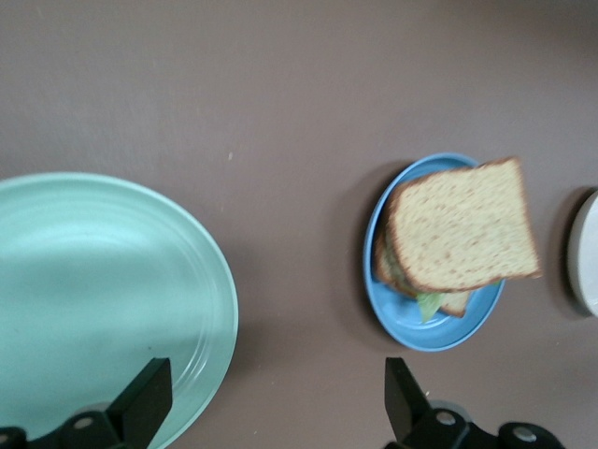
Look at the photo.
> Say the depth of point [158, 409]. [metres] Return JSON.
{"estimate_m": 0.137}
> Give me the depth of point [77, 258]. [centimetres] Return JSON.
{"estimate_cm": 23.5}
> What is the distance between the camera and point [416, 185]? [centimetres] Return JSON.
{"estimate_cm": 32.2}
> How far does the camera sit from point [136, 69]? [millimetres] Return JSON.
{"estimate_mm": 249}
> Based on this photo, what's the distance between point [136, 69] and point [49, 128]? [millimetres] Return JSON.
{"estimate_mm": 69}
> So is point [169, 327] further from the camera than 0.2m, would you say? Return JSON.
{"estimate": true}
